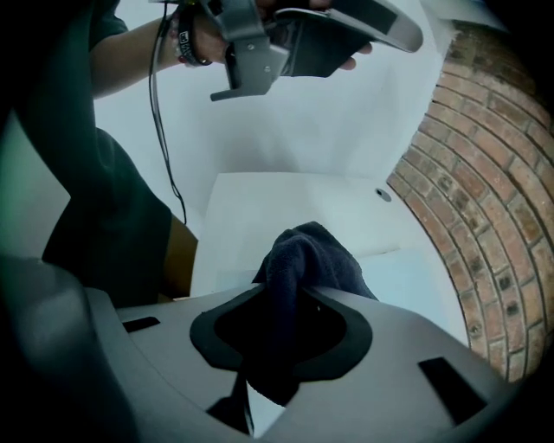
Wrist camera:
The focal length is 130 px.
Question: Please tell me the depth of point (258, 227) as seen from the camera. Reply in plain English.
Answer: Looks like 24 centimetres.

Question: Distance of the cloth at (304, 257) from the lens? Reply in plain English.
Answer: Roughly 11 centimetres.

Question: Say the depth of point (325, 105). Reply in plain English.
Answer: The depth is 26 centimetres.

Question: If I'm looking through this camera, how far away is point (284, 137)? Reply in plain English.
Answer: Its depth is about 32 centimetres.

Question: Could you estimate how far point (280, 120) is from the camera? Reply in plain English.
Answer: Close to 29 centimetres.

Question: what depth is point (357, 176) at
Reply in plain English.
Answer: Roughly 42 centimetres from the viewpoint.

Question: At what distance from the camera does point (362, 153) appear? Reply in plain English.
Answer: Close to 36 centimetres.

